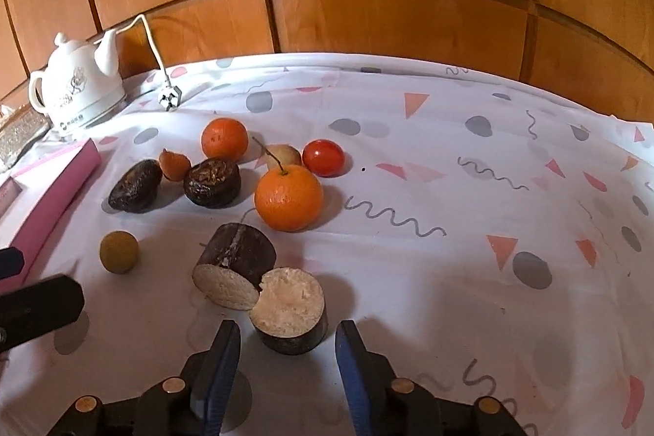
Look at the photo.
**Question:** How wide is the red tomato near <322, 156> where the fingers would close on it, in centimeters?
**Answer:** roughly 3.0 centimeters

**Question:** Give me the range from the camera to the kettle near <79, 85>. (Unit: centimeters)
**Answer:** roughly 34.5 centimeters

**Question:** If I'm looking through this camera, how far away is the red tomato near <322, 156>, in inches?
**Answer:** roughly 8.0 inches

